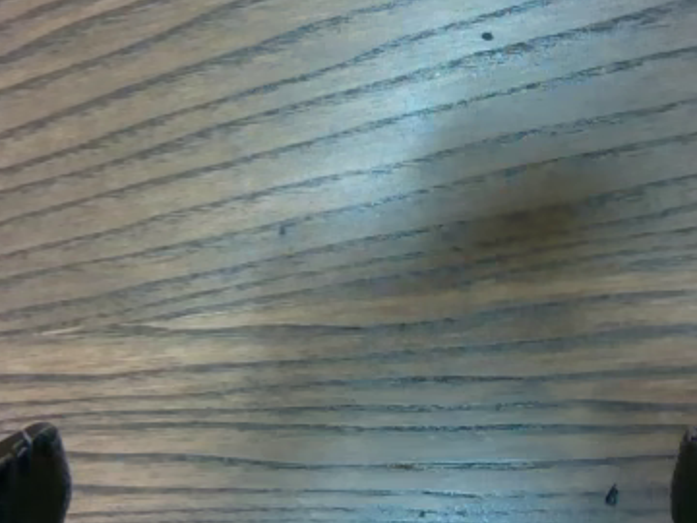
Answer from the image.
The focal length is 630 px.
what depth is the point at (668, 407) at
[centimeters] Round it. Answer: 14
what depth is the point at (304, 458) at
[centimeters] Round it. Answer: 16
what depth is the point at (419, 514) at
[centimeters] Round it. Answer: 16
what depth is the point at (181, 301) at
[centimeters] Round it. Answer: 16
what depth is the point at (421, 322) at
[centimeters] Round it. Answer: 15
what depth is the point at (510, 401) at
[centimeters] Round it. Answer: 15
